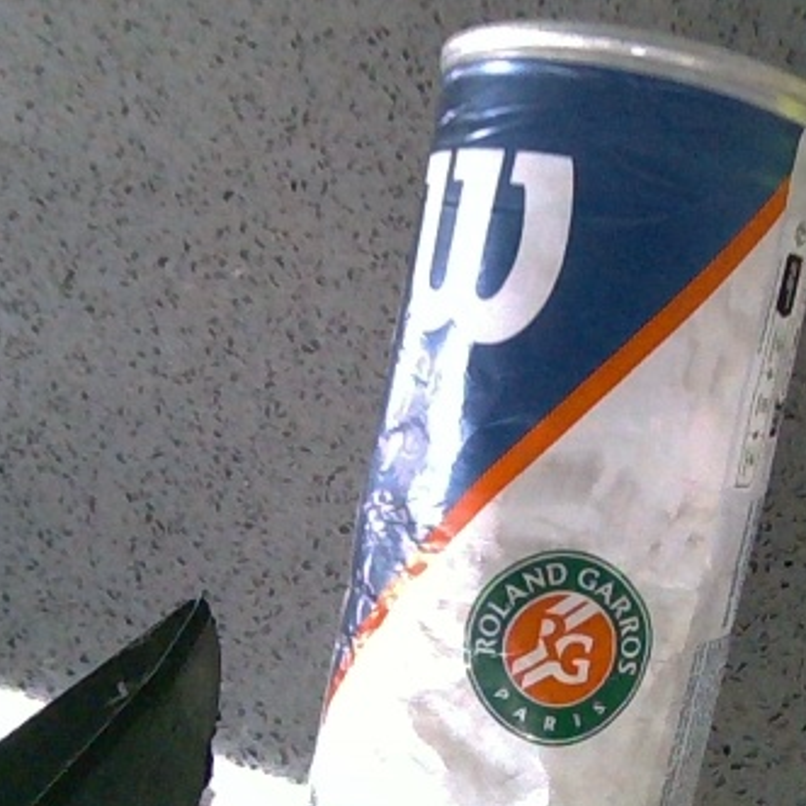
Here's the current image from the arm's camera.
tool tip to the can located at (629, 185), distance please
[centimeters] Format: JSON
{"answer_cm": 6.8}
